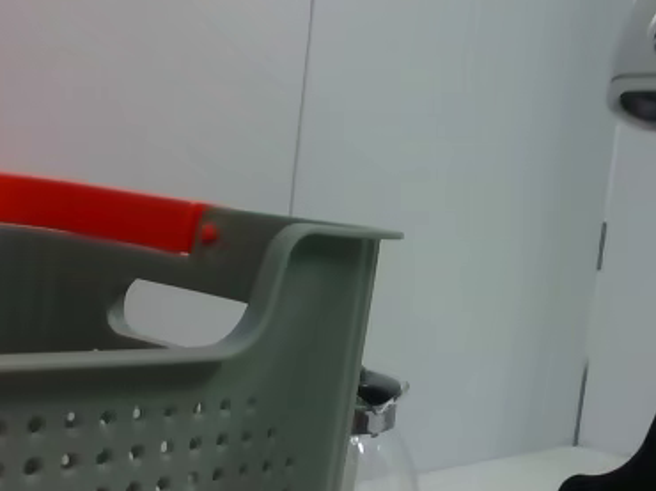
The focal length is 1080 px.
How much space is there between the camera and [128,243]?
19.31 inches

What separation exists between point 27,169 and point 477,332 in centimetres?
41.3

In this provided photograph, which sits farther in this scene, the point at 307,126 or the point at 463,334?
the point at 463,334

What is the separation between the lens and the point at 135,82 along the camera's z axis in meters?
0.59

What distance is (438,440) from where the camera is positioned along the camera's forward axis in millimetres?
831

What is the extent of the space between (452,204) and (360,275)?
46.1 cm

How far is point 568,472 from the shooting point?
2.866ft

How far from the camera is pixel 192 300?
65.6 centimetres

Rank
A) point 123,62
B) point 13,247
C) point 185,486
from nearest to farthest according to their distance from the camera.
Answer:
point 185,486
point 13,247
point 123,62

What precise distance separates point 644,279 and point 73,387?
75.5 cm

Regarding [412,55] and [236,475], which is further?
[412,55]

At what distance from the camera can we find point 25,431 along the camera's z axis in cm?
26.4

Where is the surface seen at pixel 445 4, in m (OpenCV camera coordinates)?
(0.084, -0.171, 0.769)

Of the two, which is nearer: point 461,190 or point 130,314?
point 130,314

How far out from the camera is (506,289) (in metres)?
0.87

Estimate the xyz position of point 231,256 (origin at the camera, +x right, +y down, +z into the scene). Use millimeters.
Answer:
(-40, 4, 449)

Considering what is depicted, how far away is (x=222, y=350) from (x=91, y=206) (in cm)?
22.5

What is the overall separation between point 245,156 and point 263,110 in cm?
3.1

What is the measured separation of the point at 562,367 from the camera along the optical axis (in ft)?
3.10

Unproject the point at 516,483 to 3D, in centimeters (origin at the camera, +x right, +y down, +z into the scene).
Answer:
(14.5, 18.3, 82.0)

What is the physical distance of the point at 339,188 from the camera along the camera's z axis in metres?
0.71

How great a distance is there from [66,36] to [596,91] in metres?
0.52

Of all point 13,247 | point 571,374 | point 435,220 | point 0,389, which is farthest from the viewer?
point 571,374
